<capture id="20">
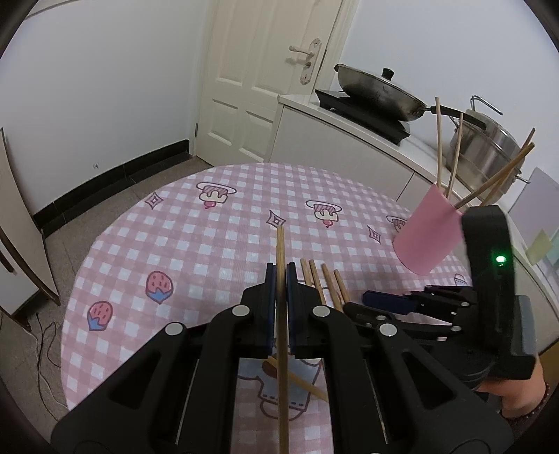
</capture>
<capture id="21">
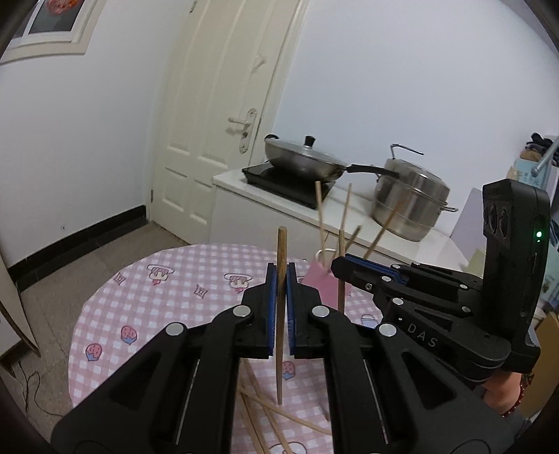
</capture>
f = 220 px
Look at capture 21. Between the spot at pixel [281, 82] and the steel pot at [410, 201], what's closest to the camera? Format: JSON {"answer": "steel pot at [410, 201]"}
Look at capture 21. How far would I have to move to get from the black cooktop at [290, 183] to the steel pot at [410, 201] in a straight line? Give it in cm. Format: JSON {"answer_cm": 39.9}
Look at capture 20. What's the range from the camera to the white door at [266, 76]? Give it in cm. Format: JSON {"answer_cm": 99.4}
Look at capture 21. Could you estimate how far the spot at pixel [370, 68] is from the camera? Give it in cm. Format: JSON {"answer_cm": 78.1}
